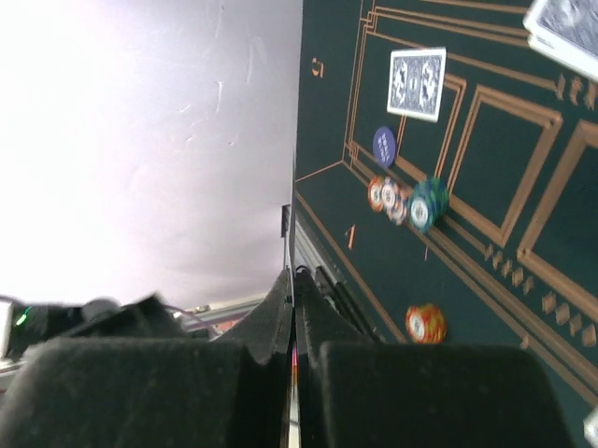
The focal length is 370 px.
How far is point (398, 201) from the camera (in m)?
0.406
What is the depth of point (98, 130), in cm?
64.5
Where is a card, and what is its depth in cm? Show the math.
Location: (416, 78)
Edge pixels: (412, 117), (419, 50)
Size in the image = √((419 − 412)² + (117 − 50)²) = 67 px
True size ≈ 6.4 cm
Depth = focal length × true size / size in the image = 370 × 6.4 / 67 = 35.3 cm
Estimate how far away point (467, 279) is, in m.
0.347
